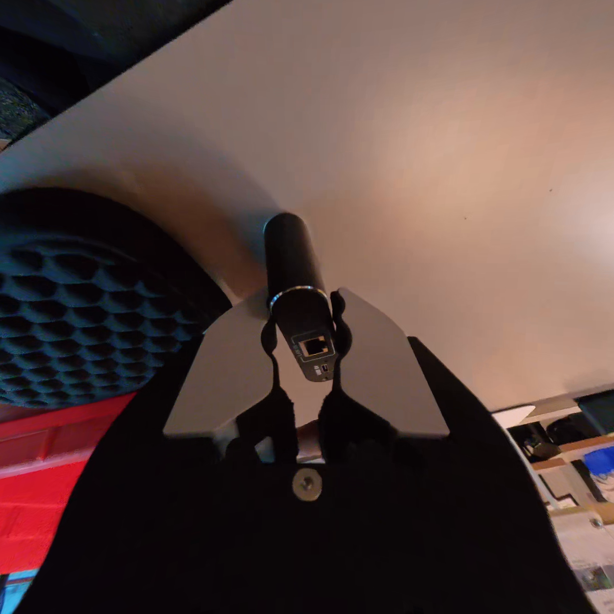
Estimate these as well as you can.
Camera-to-point at (290, 335) range? Tell me briefly.
Answer:
10.7 cm from the camera.
Camera-to-point at (164, 184) range? Tell me briefly.
Answer:
10.4 cm from the camera.
Camera-to-point at (282, 366) range? Tell me briefly.
Answer:
23.0 cm from the camera.
